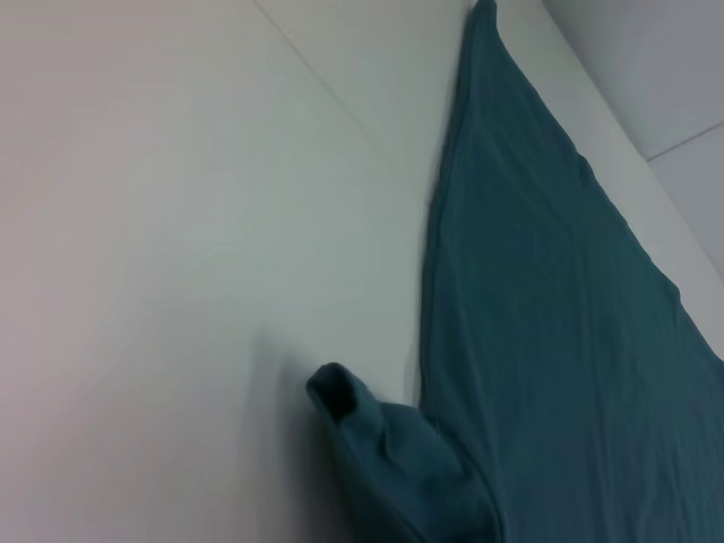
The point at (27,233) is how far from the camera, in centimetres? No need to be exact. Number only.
17
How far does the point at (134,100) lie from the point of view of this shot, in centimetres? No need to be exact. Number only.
22
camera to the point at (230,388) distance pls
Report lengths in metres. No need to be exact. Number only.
0.20
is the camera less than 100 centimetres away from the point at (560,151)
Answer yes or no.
yes
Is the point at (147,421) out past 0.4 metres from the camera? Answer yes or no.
no
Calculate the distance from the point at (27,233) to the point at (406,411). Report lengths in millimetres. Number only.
142
